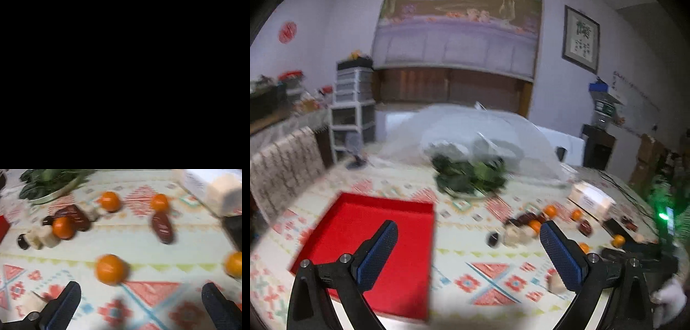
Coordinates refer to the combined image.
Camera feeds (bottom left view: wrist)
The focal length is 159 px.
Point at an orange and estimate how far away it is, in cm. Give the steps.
Pixel: (109, 269)
Endpoints: (95, 269), (126, 269)
Span in pixels = 126 - 95 = 31 px
Physical span ≈ 3.5 cm
Depth = focal length · physical span / span in pixels = 159 · 3.5 / 31 = 18.0 cm
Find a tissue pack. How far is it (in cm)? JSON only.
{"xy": [215, 184], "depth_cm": 21.1}
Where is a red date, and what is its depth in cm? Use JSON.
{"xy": [162, 226], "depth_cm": 20.7}
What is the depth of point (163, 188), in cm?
31.1
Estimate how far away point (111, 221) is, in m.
0.26
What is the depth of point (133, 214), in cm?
26.6
